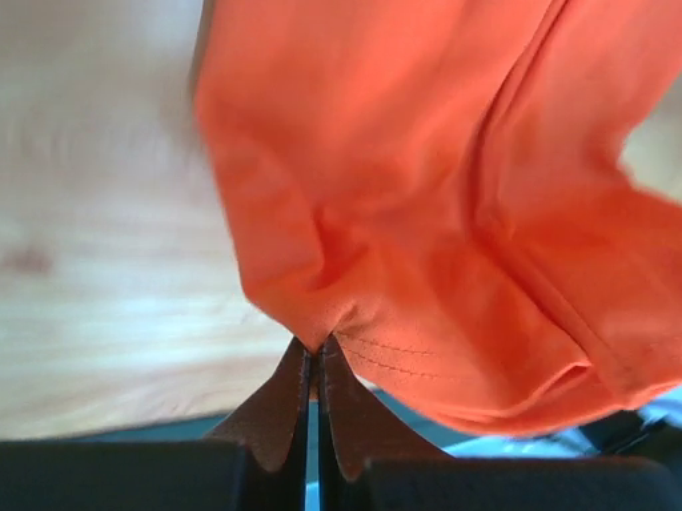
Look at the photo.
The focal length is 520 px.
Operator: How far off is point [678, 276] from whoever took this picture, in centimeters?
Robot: 21.0cm
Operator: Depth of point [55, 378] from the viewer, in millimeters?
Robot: 216mm
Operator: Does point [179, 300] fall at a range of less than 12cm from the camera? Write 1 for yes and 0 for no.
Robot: 0
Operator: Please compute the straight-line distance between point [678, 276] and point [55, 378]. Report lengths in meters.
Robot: 0.261m
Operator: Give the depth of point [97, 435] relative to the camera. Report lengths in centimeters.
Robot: 25.4cm
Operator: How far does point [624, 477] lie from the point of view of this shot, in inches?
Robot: 1.3in
